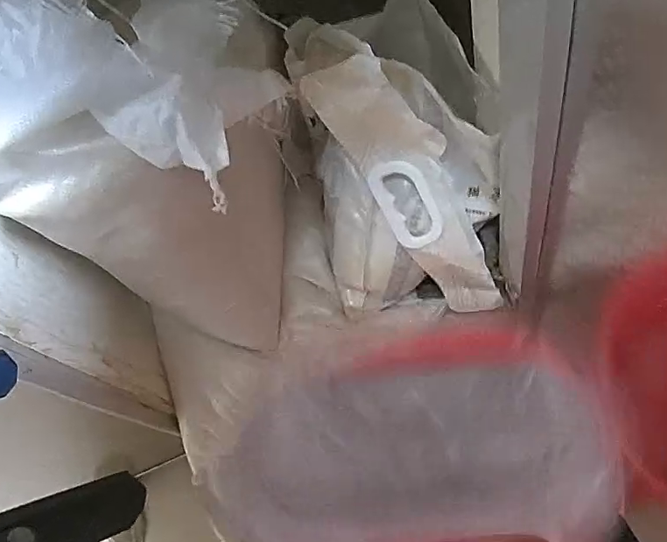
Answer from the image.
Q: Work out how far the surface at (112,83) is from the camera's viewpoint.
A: ~258 mm
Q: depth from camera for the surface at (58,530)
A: ~105 mm
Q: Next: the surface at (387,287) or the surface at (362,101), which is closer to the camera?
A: the surface at (362,101)
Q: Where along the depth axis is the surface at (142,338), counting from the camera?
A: ~495 mm
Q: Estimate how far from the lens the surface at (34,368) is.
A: ~335 mm
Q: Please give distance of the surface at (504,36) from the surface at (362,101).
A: ~137 mm
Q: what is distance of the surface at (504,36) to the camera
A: ~209 mm
